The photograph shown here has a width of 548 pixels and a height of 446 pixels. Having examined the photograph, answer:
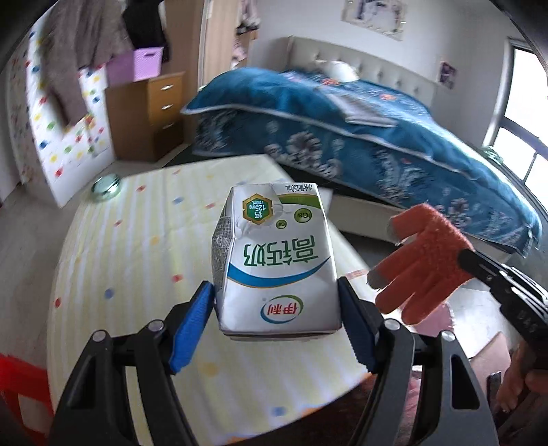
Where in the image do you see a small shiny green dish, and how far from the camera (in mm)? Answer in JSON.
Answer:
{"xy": [107, 185], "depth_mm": 302}

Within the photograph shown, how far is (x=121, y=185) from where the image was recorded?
337 mm

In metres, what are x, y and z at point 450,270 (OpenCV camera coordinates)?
(0.145, 0.032, 0.126)

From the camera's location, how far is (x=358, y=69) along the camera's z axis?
1.645m

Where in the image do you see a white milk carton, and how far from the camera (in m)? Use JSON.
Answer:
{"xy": [277, 260], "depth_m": 0.115}

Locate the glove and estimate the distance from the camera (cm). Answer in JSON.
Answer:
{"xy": [421, 264], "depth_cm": 14.6}

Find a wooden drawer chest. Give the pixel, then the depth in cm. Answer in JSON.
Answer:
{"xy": [150, 113], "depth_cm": 99.5}

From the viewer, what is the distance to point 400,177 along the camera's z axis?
0.533 m

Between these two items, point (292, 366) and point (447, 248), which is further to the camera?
point (292, 366)

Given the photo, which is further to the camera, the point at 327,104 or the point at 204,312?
the point at 327,104

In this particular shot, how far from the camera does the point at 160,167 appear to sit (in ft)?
3.910

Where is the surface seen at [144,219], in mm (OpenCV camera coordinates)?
(-201, -20, 284)

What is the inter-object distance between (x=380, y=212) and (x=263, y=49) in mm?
2354

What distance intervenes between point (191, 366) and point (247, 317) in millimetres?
120

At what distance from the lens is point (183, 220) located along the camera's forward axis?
0.293 metres

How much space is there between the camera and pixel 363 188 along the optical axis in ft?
1.949

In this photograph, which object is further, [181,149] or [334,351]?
[181,149]

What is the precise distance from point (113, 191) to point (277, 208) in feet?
1.172

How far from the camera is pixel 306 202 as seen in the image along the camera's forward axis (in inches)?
5.54

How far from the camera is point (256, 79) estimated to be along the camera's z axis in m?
0.440

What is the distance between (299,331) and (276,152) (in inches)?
21.74
